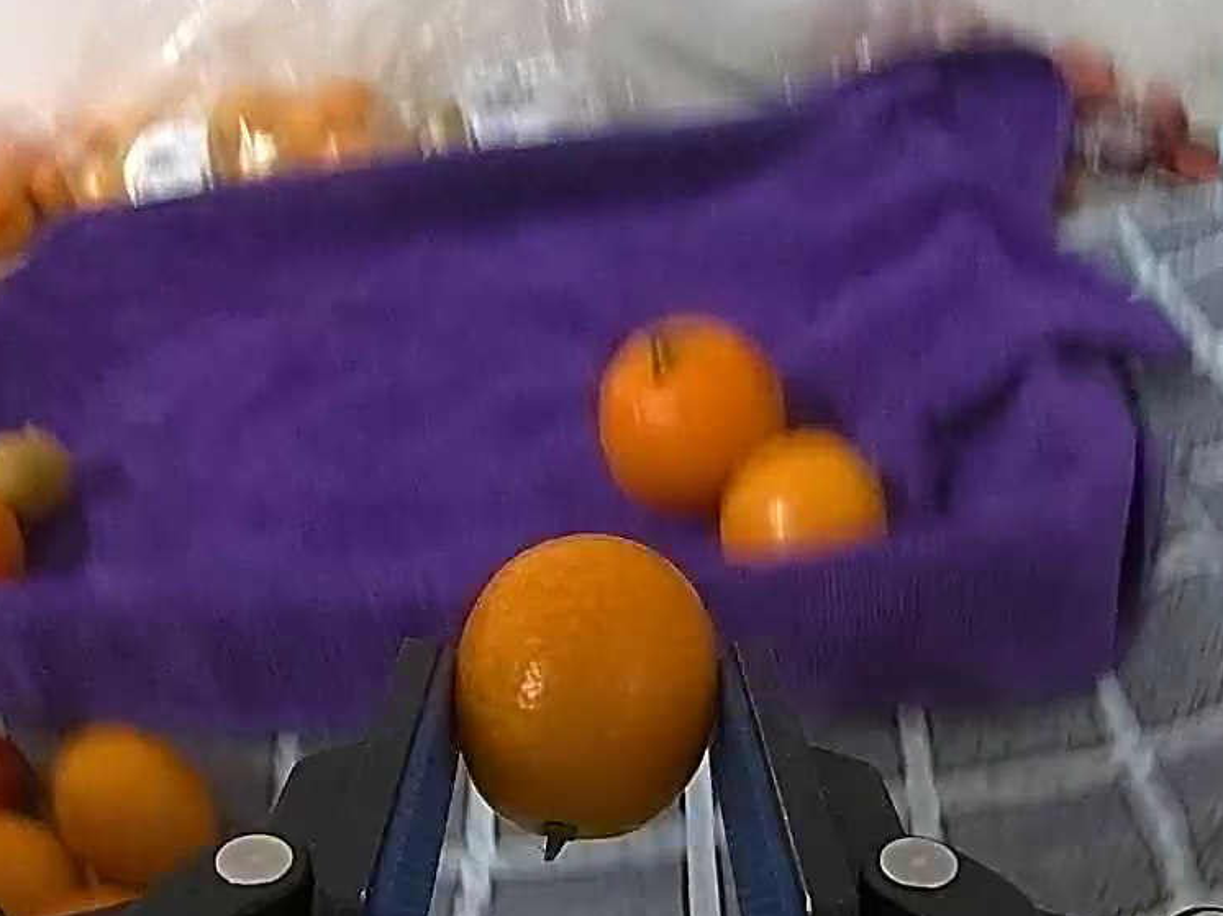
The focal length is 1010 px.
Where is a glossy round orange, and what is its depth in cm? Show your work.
Position in the image: (691, 397)
Edge pixels: (618, 484), (746, 336)
Span in the image = sqrt((746 - 618)^2 + (484 - 336)^2) = 196 px
Physical span: about 4.4 cm
Distance = focal length * physical span / span in the image = 1010 * 4.4 / 196 = 22.7 cm
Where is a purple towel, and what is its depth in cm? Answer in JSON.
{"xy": [317, 397], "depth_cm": 29.4}
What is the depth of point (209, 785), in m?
0.20
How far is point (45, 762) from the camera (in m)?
0.20
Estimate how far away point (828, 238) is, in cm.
28.9
